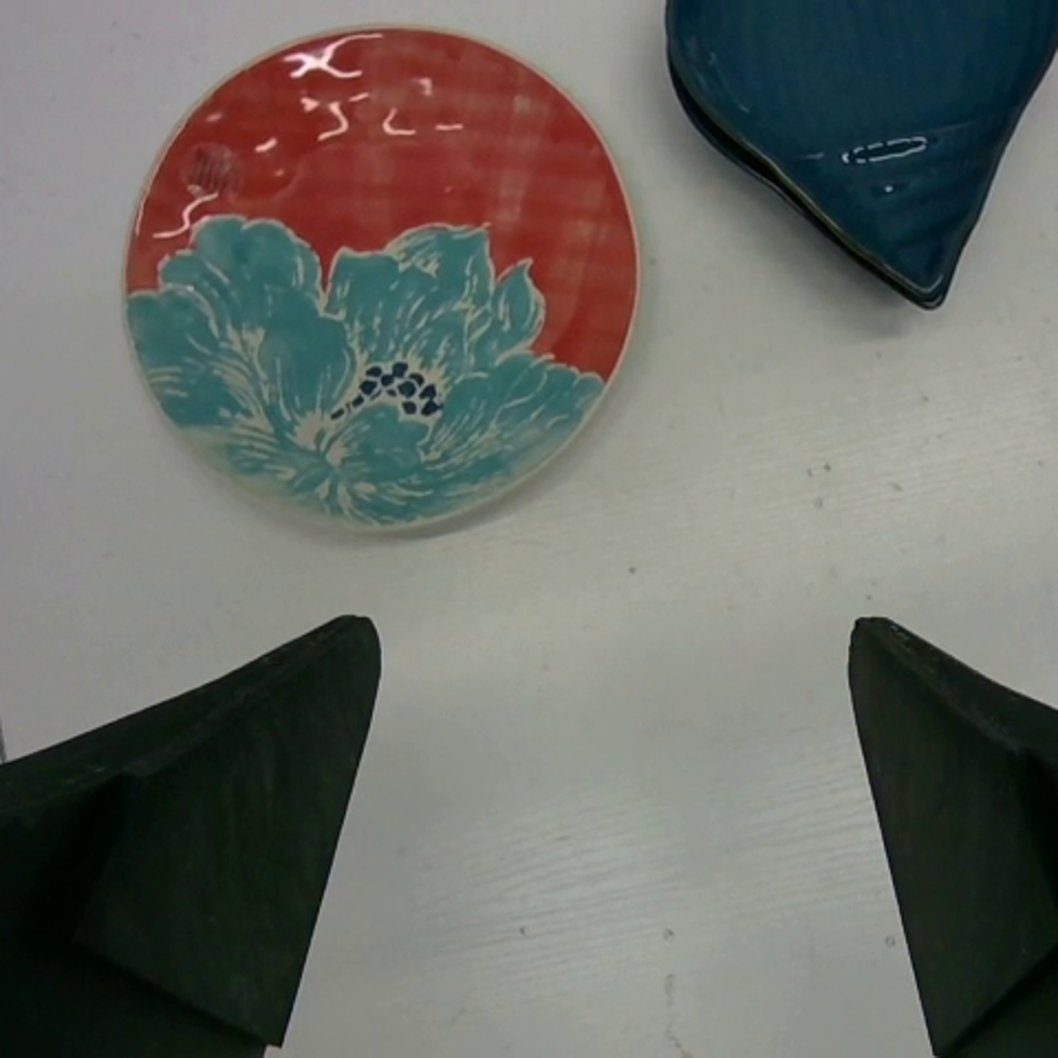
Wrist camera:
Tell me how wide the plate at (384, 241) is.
Looks like 21.2 centimetres.
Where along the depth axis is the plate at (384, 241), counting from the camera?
The camera is 36.9 centimetres from the plate at (384, 241).
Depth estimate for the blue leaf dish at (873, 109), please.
The blue leaf dish at (873, 109) sits about 34.4 centimetres away.
